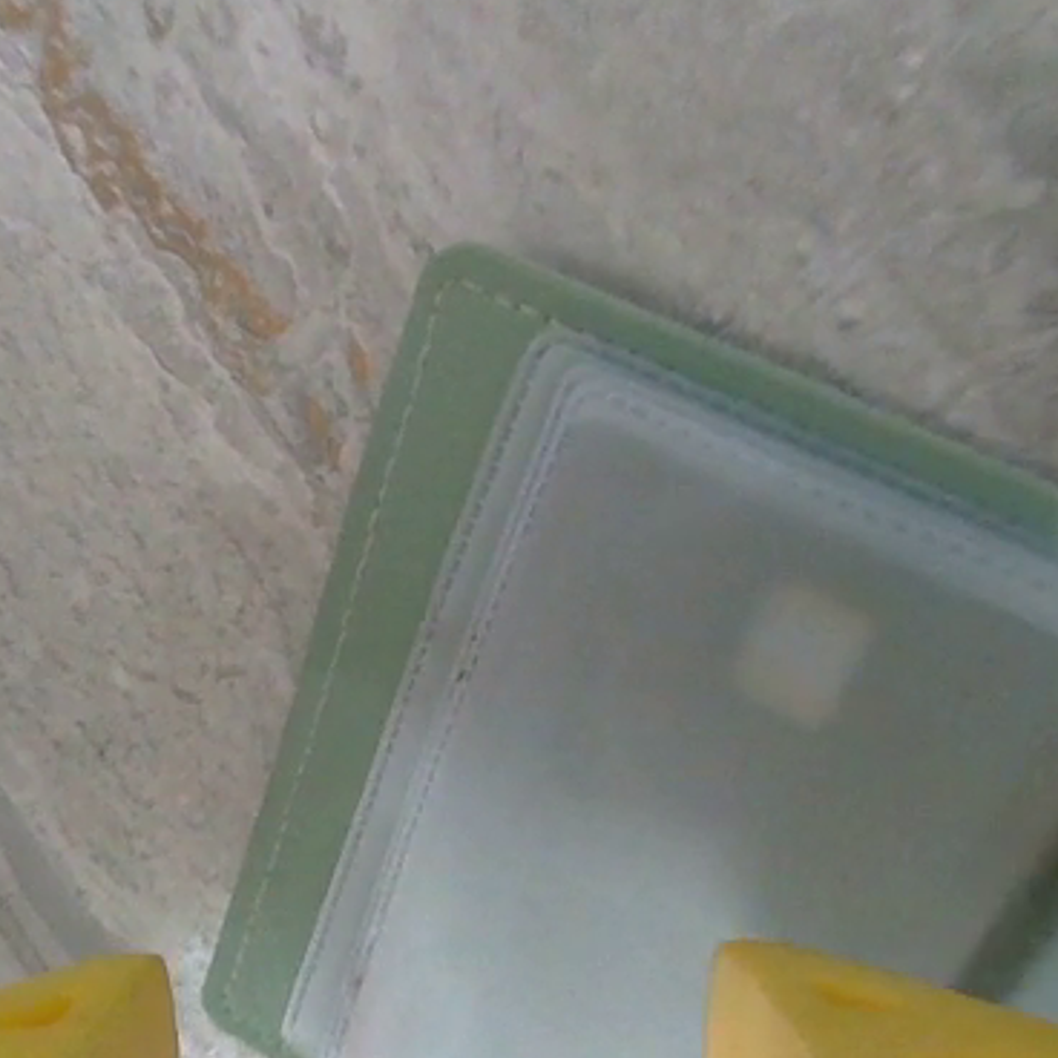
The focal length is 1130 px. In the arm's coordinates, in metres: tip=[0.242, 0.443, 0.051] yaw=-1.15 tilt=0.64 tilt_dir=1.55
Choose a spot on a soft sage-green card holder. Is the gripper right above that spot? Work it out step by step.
Soft sage-green card holder: at (702, 654)
Going straight down, the gripper lands at: (577, 885)
Error right in the image ≈ 0.012 m
Error up in the image ≈ 0.025 m
Image right, in the arm's axes = (cos(yaw), sin(yaw)) = (cos(-1.15), sin(-1.15)) = (0.408, -0.913)
Image up, in the arm's axes = (-sin(yaw), cos(yaw)) = (0.913, 0.408)
Move = error right * image right + error up * image up = 0.012 * (0.408, -0.913) + 0.025 * (0.913, 0.408) = (0.028, -0.001) m
Goal = tip + move = (0.242, 0.443) + (0.028, -0.001) = (0.270, 0.442) m
Length of the move = sqrt(0.028^2 + (-0.001)^2) = 0.028 m
Lined up (within 0.02 m)? 0.028 >= 0.02, so no
